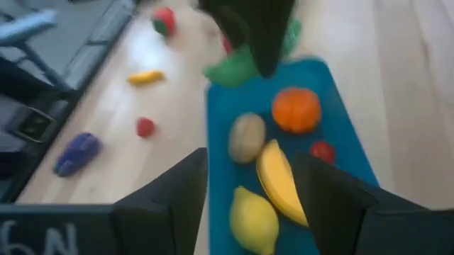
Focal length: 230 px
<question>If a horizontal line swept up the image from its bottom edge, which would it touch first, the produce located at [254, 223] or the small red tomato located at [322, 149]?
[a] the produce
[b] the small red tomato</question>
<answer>[a] the produce</answer>
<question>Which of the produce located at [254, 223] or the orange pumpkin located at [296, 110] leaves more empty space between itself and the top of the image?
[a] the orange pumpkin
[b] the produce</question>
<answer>[b] the produce</answer>
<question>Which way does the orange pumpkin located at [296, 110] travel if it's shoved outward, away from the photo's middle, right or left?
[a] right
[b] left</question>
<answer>[a] right</answer>
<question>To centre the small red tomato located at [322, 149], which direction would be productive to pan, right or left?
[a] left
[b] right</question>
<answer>[b] right</answer>
